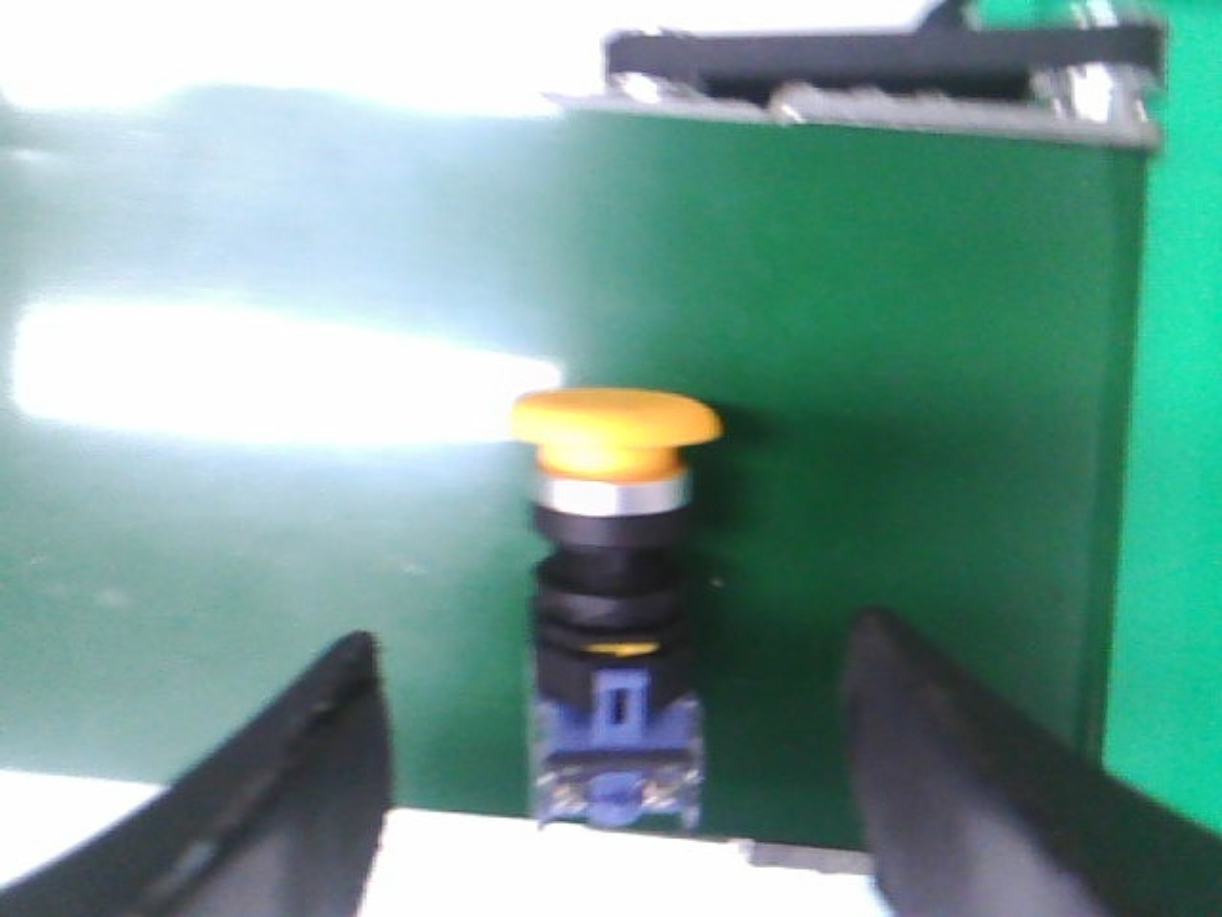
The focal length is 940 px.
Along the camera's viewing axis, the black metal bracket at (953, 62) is 20.1 centimeters out.
